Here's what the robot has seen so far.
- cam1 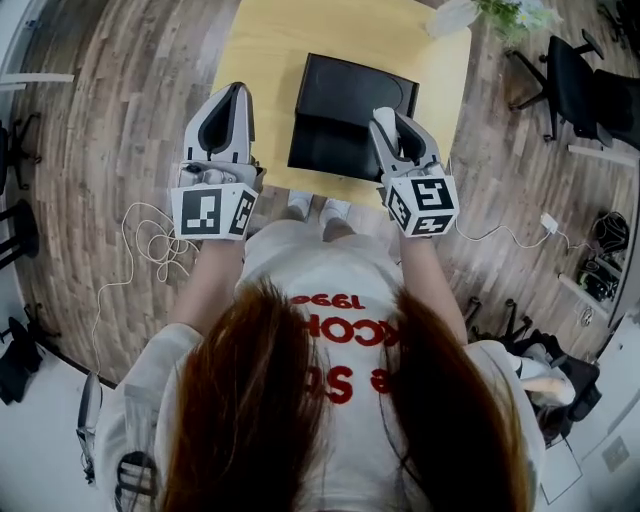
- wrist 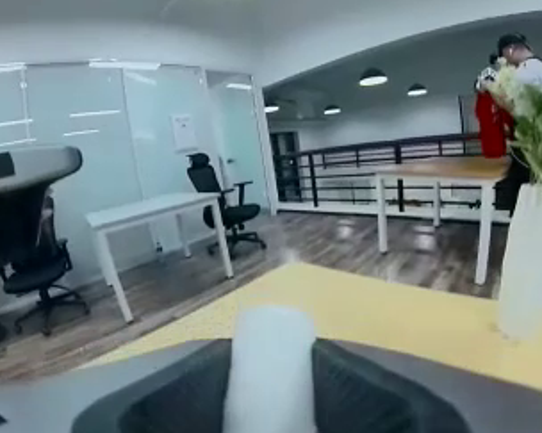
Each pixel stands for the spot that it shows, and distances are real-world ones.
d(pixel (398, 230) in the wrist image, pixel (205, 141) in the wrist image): 8.3 ft
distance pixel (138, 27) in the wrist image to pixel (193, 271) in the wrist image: 9.5 ft
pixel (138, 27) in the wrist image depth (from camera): 8.6 ft
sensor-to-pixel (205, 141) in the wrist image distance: 10.9 ft
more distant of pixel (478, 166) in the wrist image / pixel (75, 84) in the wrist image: pixel (75, 84) in the wrist image
